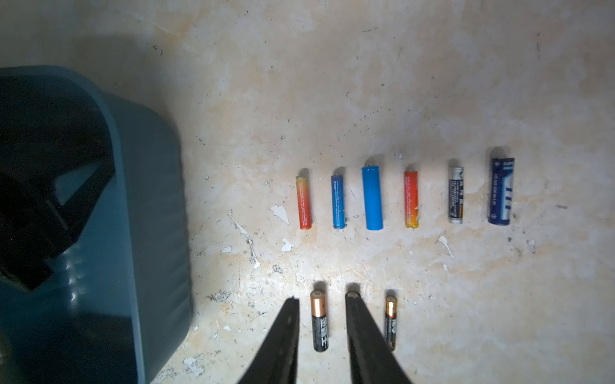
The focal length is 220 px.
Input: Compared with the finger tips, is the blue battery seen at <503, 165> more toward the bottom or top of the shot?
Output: Top.
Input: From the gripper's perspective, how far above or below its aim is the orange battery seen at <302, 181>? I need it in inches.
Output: 0.5 inches up.
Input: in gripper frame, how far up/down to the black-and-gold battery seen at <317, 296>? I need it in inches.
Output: 3.0 inches down.
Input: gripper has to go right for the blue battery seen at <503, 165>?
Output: Yes.
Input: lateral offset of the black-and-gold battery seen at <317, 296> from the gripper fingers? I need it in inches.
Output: 0.1 inches right.
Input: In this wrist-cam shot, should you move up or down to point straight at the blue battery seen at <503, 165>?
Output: Up.
